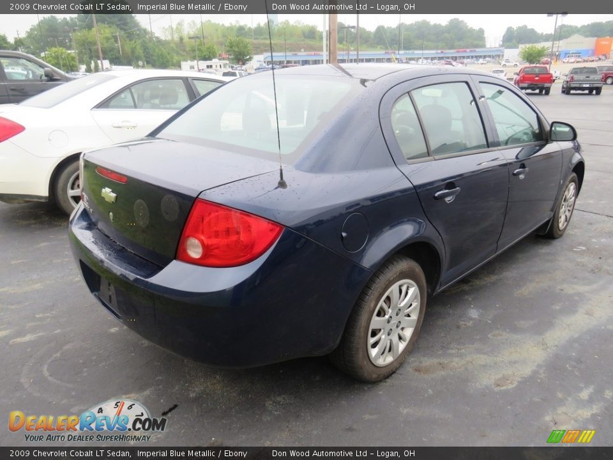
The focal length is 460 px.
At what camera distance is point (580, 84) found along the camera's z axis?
92.2 ft

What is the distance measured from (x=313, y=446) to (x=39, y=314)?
214 centimetres

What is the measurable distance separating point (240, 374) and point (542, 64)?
233ft

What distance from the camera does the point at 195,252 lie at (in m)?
1.84

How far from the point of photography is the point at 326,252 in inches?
75.0

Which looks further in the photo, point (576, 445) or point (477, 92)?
point (477, 92)

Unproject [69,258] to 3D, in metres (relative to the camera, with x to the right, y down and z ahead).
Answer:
(-2.05, 0.25, 3.94)

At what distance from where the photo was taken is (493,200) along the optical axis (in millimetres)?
2963

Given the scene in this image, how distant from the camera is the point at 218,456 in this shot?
1.97 metres

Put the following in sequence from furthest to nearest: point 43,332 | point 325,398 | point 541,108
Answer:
1. point 541,108
2. point 43,332
3. point 325,398

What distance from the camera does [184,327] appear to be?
6.03 ft

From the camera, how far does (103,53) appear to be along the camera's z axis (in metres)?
79.5

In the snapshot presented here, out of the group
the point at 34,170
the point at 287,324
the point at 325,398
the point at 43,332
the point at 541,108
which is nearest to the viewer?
the point at 287,324

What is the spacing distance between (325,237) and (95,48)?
284 feet

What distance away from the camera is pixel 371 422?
7.06 feet

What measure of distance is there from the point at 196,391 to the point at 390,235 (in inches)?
49.9

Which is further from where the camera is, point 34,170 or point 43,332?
point 34,170

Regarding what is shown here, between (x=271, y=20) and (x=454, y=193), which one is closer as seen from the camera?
(x=271, y=20)

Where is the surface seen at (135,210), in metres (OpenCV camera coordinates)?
(-0.78, -0.09, 2.07)

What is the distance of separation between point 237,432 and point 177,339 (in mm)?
556

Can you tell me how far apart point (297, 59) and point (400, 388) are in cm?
7837

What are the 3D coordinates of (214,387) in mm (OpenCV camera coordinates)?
(-481, 821, 2375)

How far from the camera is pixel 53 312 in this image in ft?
10.1
